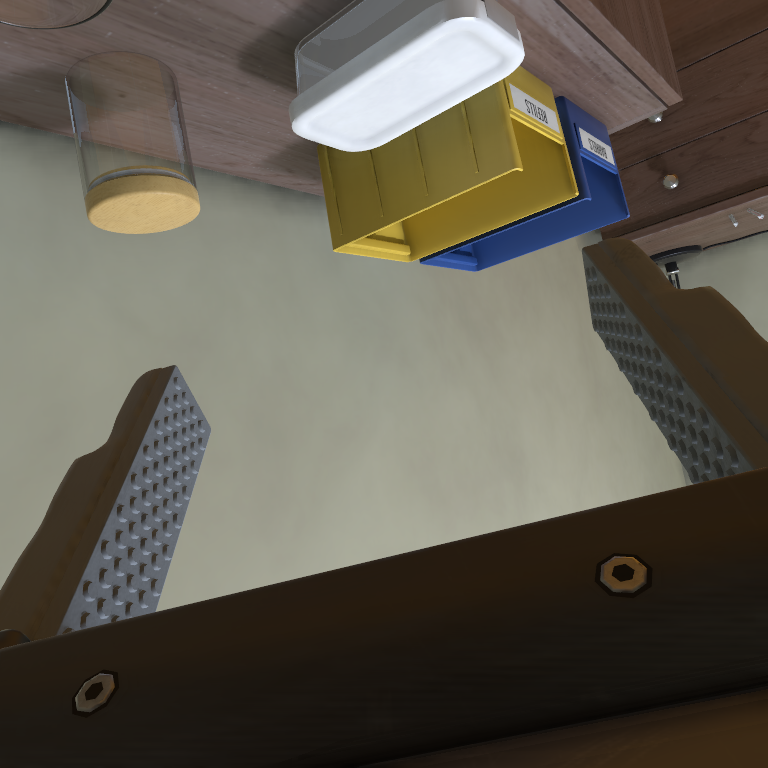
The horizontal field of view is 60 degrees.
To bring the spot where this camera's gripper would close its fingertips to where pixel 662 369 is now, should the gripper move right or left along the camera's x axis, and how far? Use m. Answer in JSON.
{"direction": "right", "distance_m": 0.045}

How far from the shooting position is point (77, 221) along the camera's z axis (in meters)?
0.639

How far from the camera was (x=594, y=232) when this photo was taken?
179.8 cm

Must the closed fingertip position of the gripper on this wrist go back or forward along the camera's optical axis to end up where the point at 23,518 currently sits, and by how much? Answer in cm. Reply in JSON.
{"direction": "forward", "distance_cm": 39.6}

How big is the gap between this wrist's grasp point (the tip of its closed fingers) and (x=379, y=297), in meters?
0.845

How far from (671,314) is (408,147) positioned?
61.1cm

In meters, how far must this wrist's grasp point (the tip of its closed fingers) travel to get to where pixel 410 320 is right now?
0.892

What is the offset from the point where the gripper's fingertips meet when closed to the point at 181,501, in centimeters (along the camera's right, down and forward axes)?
(-4.1, 3.3, -1.6)

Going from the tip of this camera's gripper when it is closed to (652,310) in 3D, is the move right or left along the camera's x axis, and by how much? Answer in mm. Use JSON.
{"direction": "right", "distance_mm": 46}

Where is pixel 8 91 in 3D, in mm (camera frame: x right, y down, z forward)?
(-310, -241, 550)

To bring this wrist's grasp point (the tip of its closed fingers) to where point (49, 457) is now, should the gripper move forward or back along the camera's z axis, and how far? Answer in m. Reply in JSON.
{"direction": "forward", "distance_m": 0.422}

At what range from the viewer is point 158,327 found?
68.4cm

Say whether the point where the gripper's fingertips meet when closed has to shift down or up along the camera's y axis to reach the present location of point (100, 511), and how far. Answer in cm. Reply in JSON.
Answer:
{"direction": "down", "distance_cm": 3.1}

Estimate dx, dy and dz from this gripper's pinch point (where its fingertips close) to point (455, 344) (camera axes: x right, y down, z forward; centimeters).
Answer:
(12.1, -5.8, 97.5)

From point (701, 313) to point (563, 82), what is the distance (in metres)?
0.709

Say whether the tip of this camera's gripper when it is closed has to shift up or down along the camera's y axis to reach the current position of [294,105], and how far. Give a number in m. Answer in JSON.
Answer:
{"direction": "up", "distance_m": 0.220}

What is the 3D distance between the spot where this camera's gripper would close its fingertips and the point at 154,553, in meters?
0.065

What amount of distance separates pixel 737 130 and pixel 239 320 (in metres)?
1.244

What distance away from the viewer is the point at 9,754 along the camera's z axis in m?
0.061

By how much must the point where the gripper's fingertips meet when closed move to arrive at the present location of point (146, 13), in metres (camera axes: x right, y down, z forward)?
(-0.175, -0.264, 0.338)
